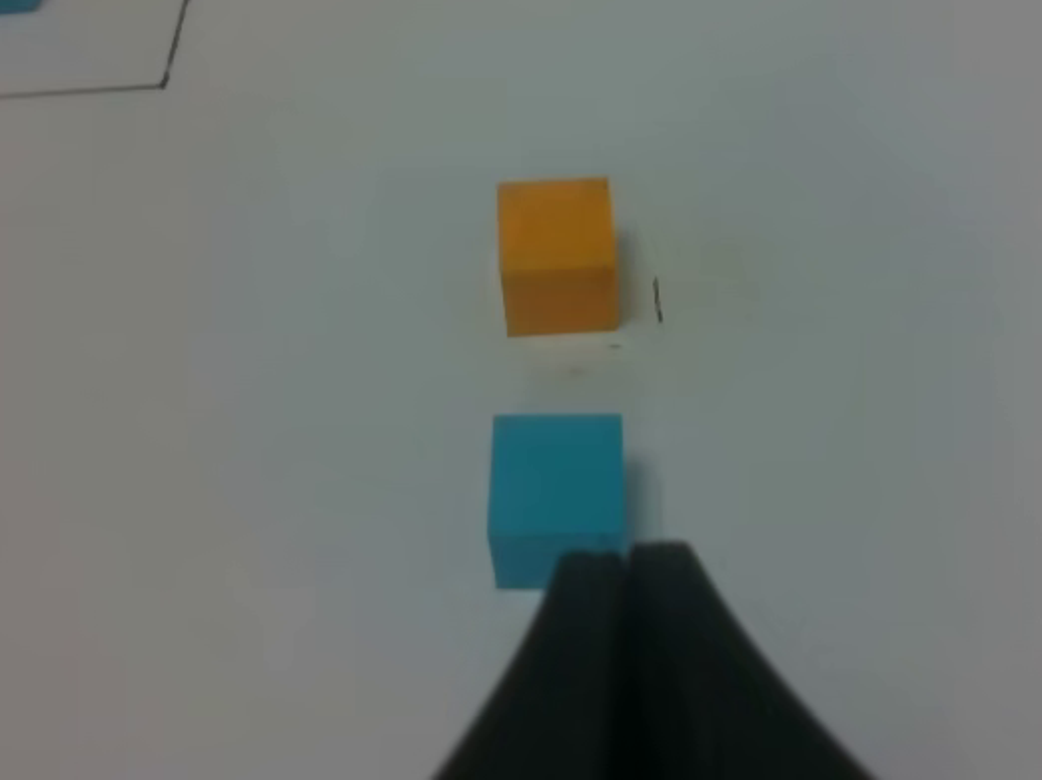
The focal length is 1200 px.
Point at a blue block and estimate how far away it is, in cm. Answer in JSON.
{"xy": [555, 461], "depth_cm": 36.4}
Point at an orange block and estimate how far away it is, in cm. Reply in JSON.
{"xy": [559, 282], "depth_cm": 40.9}
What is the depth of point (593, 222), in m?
0.414
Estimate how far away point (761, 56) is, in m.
0.516
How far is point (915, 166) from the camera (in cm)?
47.4
